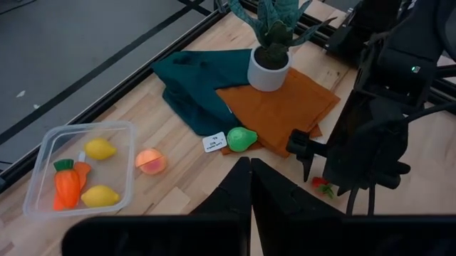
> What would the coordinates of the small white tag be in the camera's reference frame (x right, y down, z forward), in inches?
[-1.3, 1.1, 19.8]
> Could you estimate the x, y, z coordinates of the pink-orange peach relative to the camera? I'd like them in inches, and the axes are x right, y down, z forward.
[-5.8, 2.4, 17.3]
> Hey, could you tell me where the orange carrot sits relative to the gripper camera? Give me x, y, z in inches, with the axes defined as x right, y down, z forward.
[-11.7, 4.0, 16.5]
